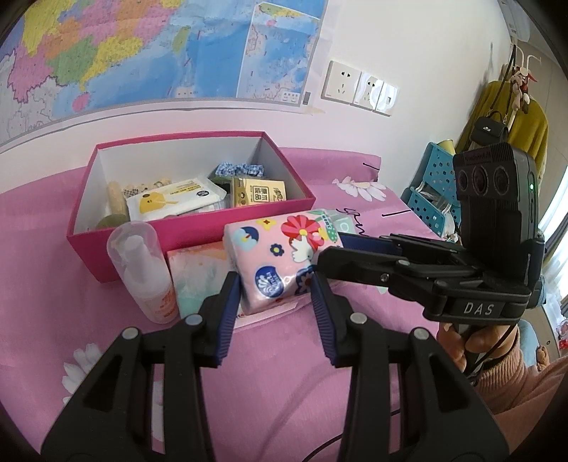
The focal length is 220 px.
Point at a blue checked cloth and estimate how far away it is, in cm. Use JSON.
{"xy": [238, 168], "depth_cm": 33.2}
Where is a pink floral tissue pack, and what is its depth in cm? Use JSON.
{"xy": [284, 256], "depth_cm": 12.6}
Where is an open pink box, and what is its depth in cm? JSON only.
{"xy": [185, 234], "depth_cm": 20.7}
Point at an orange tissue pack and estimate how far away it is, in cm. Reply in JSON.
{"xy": [193, 273], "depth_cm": 19.2}
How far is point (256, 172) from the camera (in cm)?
34.2
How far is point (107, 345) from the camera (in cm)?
15.3
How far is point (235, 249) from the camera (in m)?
0.122
